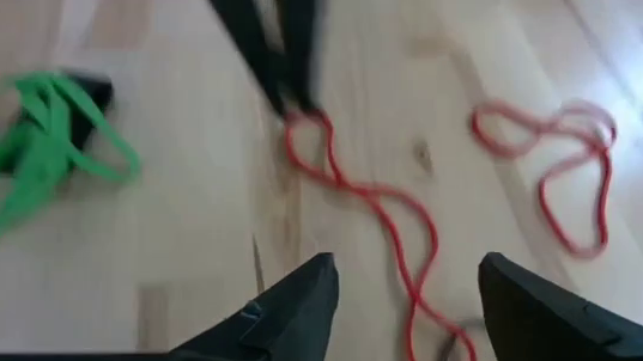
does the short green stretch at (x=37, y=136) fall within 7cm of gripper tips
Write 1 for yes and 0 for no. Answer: 0
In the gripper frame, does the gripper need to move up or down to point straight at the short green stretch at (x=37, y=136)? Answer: up
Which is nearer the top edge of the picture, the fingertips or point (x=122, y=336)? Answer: the fingertips
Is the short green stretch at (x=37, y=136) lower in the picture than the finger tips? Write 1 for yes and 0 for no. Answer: 0
